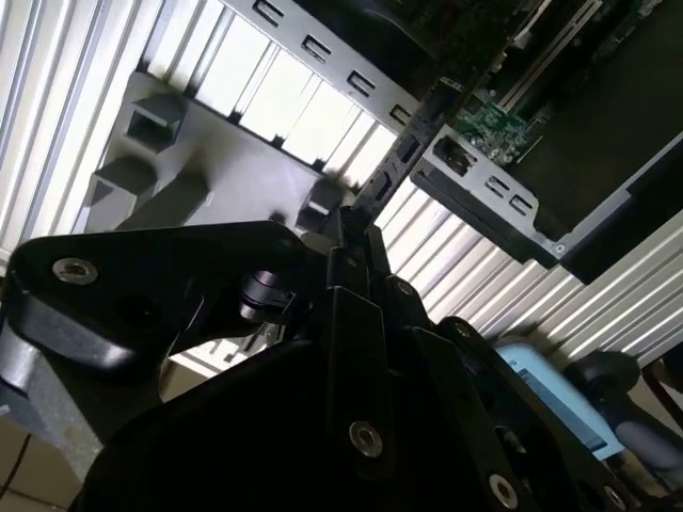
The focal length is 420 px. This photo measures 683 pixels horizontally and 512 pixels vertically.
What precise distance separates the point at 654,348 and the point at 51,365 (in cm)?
55.0

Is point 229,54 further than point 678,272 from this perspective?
No

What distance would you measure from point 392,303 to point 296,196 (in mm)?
270

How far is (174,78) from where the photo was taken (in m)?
0.33

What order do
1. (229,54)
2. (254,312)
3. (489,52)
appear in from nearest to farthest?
1. (254,312)
2. (489,52)
3. (229,54)

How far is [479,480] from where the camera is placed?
0.06 m

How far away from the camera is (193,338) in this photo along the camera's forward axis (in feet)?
0.30

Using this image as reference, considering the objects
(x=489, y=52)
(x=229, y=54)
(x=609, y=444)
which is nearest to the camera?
(x=489, y=52)

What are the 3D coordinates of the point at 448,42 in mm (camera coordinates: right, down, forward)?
(78, -154, 303)

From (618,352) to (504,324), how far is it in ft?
0.45

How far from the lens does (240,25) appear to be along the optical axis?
31.3cm

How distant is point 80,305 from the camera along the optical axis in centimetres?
6.5

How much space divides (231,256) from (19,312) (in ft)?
0.13

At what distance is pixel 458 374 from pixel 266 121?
304 mm

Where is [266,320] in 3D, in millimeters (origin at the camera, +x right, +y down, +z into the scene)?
(-19, 17, 108)

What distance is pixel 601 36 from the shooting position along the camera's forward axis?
29.3cm

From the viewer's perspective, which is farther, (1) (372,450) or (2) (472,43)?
(2) (472,43)

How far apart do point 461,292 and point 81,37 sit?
39.2 cm

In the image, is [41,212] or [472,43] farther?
[41,212]

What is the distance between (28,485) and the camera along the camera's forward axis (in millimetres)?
1979

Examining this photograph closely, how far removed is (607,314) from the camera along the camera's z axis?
0.43m

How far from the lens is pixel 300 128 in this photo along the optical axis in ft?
1.14

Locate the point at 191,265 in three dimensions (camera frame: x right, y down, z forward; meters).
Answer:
(-0.030, 0.002, 0.085)
